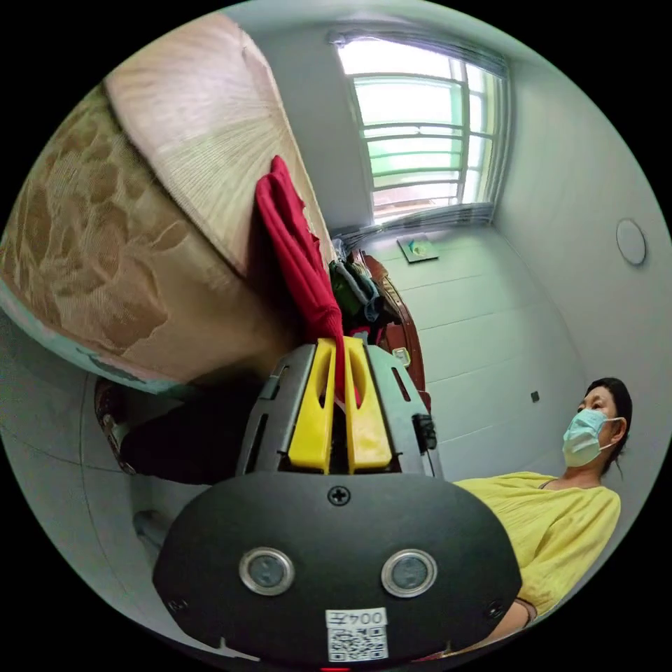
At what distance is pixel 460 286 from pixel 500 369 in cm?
115.9

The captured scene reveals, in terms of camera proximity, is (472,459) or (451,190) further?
(451,190)

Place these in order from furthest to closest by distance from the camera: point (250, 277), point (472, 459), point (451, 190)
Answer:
point (451, 190) > point (472, 459) > point (250, 277)

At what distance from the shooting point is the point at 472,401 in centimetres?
171.7

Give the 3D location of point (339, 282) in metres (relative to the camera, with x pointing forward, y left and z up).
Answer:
(1.290, -0.007, 0.401)

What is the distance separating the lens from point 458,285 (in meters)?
2.258

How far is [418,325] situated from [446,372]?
0.633m

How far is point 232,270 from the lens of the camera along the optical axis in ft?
0.710

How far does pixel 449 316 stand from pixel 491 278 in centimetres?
96.7

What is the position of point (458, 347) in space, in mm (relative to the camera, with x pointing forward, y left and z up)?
(1969, -1346, -57)

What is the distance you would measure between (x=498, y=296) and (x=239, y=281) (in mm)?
2925

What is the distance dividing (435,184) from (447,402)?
3.083 meters

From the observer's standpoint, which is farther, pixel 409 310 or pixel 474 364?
pixel 409 310

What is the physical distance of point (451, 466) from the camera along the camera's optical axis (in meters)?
1.532

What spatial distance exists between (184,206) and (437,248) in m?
3.222

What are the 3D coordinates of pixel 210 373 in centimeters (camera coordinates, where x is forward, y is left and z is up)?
(26.9, 19.9, -4.8)

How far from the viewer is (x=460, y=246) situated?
249.4cm

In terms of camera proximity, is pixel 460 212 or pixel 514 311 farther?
pixel 460 212

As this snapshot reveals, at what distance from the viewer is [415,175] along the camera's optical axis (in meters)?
2.118

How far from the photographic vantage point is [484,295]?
2104 millimetres

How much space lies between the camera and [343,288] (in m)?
1.277

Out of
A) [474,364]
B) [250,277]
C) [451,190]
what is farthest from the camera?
[451,190]

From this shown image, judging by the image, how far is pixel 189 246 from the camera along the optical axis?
0.152m
